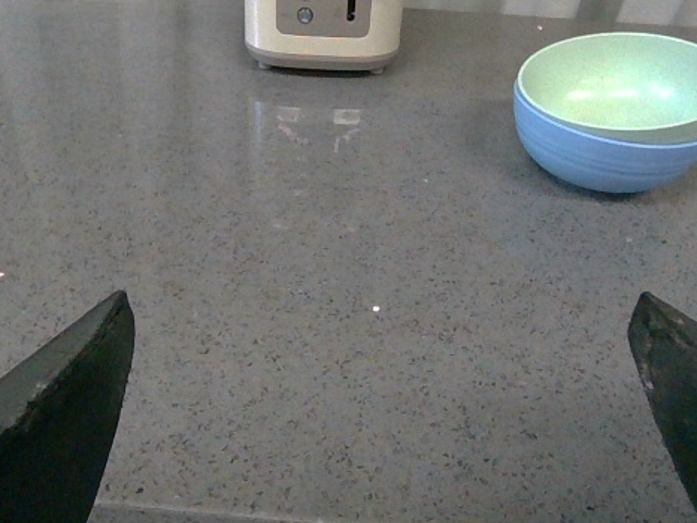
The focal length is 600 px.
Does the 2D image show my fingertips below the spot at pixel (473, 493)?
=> No.
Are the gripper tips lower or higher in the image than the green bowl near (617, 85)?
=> The gripper tips are lower in the image.
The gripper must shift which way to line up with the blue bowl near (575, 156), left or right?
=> Should be right.
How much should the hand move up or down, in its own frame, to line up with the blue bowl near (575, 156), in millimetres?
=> The up/down move of the end effector in its own frame that lines it up with the blue bowl near (575, 156) is 105 millimeters down.
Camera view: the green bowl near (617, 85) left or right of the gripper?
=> Should be right.
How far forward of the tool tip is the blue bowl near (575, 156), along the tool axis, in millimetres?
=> The blue bowl near (575, 156) is 265 millimeters ahead.
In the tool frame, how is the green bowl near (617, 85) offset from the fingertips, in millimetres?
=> It's 222 millimeters to the right, 92 millimeters down and 360 millimeters forward in the gripper's frame.
